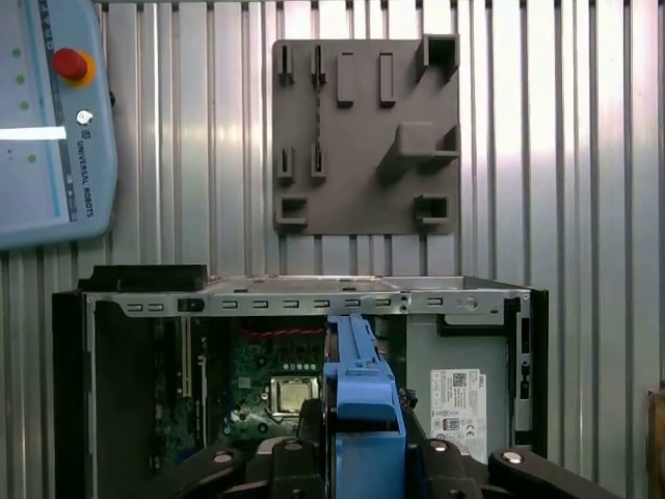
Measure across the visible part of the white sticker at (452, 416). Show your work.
Physical size ~ 4.1 cm
Edges: (431, 416), (485, 416)
Size in pixels = 485 - 431 = 54 px
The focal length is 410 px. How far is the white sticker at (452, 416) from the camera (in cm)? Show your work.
Depth = focal length * physical size / size in pixels = 410 * 4.1 / 54 = 31.1 cm
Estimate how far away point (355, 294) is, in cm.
29.5
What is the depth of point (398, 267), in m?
0.464
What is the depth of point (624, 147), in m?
0.465
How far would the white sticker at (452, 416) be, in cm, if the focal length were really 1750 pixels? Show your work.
Depth = focal length * physical size / size in pixels = 1750 * 4.1 / 54 = 132.9 cm
